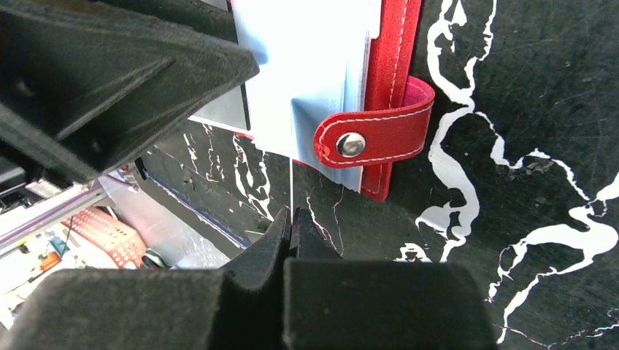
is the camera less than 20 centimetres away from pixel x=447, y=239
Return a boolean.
True
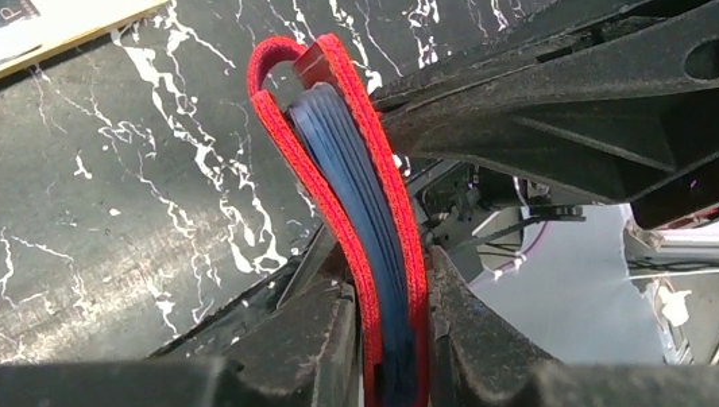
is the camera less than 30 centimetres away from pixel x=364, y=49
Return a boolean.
False
